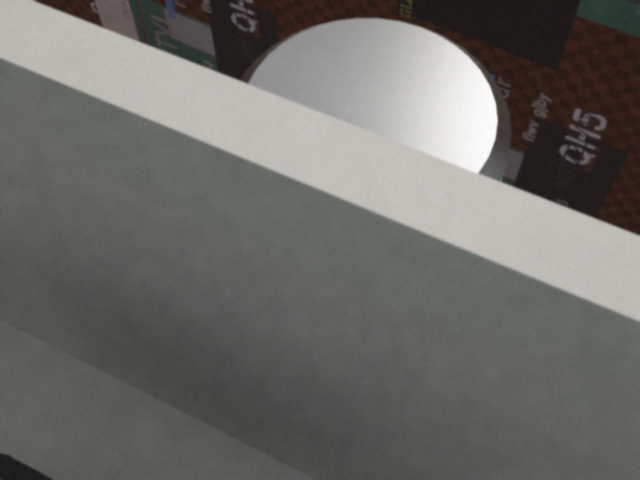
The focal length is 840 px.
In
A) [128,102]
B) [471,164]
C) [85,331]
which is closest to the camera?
[128,102]

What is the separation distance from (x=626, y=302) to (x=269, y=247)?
0.198 ft

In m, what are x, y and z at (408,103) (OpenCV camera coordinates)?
(0.020, -0.031, 0.191)

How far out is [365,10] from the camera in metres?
0.66

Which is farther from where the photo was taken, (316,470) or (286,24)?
(286,24)

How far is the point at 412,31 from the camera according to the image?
203 mm

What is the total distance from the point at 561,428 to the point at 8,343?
20.8 cm

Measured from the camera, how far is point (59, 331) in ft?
0.88

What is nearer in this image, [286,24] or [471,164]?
[471,164]

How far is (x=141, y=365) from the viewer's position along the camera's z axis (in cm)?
25.4

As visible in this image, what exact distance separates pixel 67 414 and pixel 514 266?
0.672 ft

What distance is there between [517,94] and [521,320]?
552 millimetres

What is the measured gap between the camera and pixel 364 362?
6.60 inches

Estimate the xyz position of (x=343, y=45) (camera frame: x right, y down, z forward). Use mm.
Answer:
(6, -47, 201)

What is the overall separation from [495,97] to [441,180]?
0.08 meters

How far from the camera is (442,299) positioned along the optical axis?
0.13 metres

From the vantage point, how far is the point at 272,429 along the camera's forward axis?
0.795 feet

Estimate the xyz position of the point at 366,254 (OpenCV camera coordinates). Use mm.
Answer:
(7, 2, 131)

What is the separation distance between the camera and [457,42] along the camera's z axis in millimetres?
636

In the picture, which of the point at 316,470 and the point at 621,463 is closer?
the point at 621,463

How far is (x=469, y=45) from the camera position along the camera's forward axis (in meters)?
0.63

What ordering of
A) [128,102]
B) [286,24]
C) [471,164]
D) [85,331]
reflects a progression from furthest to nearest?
[286,24], [85,331], [471,164], [128,102]

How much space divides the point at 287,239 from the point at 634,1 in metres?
0.47
